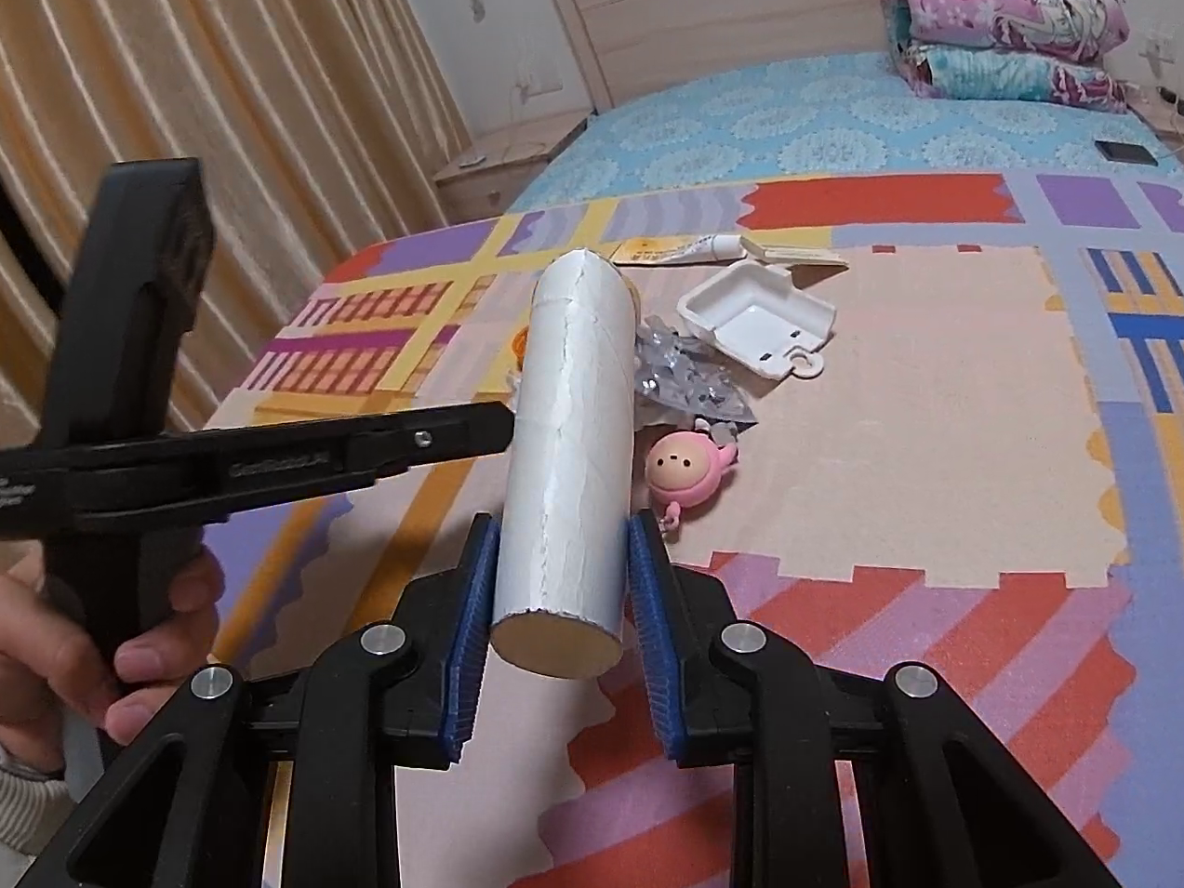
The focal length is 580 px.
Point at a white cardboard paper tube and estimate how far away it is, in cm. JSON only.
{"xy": [562, 554], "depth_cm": 10.2}
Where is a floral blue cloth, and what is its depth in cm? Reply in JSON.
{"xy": [841, 113], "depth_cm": 89.5}
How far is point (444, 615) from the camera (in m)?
0.086
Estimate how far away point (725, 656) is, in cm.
7.4
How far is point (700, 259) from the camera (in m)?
0.269
